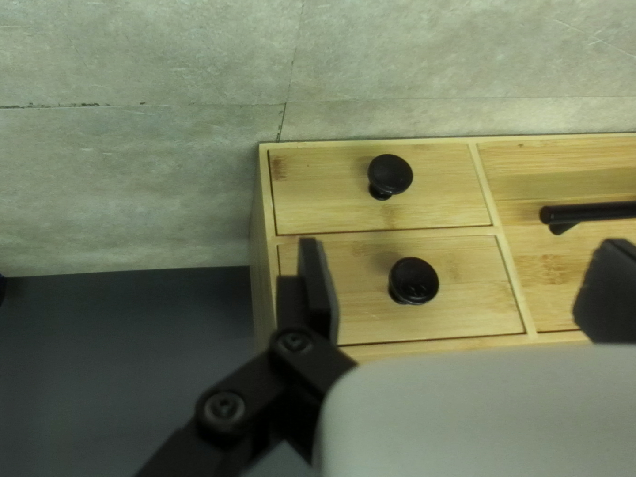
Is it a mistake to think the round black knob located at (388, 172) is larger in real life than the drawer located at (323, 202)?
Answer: yes
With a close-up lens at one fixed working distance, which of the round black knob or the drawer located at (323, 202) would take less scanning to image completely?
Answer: the round black knob
